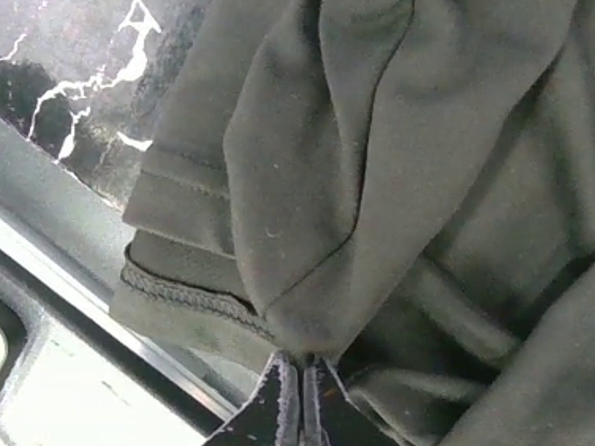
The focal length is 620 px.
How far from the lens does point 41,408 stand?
20.7 centimetres

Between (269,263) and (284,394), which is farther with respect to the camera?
(269,263)

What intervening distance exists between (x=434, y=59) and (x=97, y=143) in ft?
0.33

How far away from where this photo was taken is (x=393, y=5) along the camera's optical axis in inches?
5.24

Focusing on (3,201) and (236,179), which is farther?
(3,201)

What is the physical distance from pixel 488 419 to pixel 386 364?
3.0 cm

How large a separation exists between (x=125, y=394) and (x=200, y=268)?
0.06m

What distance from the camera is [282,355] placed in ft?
0.46

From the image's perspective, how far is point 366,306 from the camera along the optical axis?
145 mm

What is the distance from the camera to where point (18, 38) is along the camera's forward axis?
182mm

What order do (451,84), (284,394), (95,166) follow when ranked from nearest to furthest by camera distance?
(284,394) → (451,84) → (95,166)

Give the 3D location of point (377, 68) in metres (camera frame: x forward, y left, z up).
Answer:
(0.136, -0.017, 0.033)

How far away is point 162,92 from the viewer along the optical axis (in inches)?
6.80

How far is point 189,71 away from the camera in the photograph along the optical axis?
158 millimetres

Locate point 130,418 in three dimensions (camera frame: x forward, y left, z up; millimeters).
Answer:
(198, 55, -64)

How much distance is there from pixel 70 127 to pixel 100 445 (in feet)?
0.34

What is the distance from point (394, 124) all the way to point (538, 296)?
0.186 feet

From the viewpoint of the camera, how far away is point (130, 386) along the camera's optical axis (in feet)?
0.64

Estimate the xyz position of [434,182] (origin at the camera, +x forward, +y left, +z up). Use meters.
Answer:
(0.137, -0.030, 0.009)

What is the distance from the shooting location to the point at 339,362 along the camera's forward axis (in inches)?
6.55

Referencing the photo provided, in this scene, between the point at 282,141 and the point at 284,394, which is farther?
the point at 282,141

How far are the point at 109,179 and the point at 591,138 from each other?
12.8cm

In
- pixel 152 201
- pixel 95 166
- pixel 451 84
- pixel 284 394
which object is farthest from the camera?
pixel 95 166
